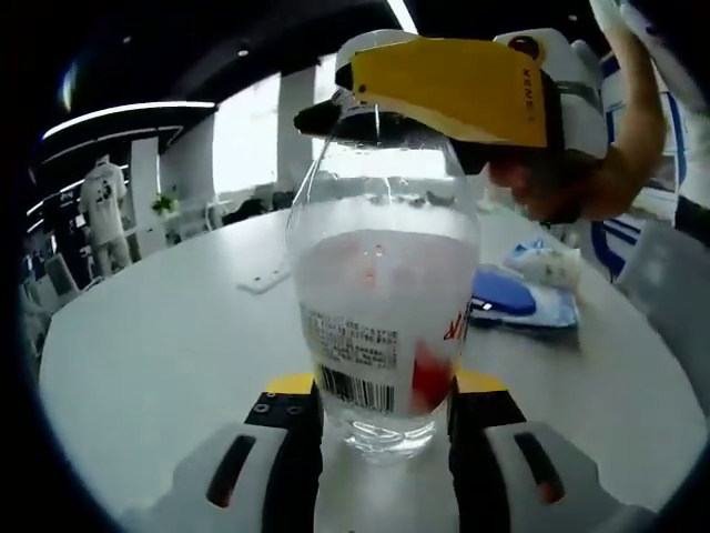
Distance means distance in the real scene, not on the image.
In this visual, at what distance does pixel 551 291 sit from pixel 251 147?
3969mm

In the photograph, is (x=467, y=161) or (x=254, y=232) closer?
(x=467, y=161)

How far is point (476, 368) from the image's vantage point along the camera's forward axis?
0.549 ft

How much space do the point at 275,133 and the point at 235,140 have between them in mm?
953

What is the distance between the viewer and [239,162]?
119.92 inches

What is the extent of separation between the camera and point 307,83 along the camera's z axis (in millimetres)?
2216

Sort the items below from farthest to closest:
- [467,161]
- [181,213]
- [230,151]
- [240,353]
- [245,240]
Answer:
[230,151] > [181,213] > [245,240] > [240,353] > [467,161]

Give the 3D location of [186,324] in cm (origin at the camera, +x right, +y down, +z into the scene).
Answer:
(-22.8, 6.1, 20.6)

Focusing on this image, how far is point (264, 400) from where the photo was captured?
77mm

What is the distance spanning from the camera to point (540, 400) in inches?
4.92

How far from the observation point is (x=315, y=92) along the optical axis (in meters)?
2.25

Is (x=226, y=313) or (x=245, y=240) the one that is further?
(x=245, y=240)

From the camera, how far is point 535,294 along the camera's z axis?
248 millimetres

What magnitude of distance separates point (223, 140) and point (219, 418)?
4.57 meters

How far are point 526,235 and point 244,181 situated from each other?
389.1 centimetres

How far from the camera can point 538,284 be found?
0.26 metres

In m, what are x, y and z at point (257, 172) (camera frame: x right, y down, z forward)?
(-1.841, -1.535, 3.021)
